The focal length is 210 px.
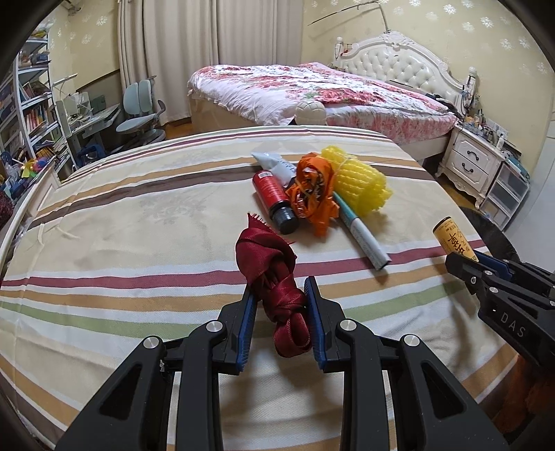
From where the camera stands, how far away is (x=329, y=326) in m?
0.08

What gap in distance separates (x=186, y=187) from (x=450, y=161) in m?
2.01

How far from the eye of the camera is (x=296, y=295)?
10.2 centimetres

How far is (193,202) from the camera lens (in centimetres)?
21.1

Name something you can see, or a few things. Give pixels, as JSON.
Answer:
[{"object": "grey bookshelf", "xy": [31, 104]}, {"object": "white tufted headboard", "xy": [399, 62]}, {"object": "white carved nightstand", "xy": [468, 163]}]

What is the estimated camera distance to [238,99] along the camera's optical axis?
73.7 cm

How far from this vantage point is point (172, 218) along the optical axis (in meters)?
0.20

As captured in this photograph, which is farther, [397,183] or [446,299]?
[397,183]

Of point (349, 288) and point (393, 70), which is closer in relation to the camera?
point (349, 288)

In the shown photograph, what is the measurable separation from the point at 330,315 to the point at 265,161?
0.634 feet

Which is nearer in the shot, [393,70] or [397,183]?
[397,183]

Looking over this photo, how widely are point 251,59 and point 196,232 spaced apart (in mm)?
3028

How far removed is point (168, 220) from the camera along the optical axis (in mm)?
192

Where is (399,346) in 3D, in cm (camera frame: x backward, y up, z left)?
(-6.4, -4.3, -4.5)

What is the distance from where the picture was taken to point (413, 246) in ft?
0.57

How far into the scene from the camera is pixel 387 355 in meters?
0.06

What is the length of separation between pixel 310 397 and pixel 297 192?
14.7 centimetres

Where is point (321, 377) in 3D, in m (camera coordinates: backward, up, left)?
(-0.103, -0.085, -0.024)
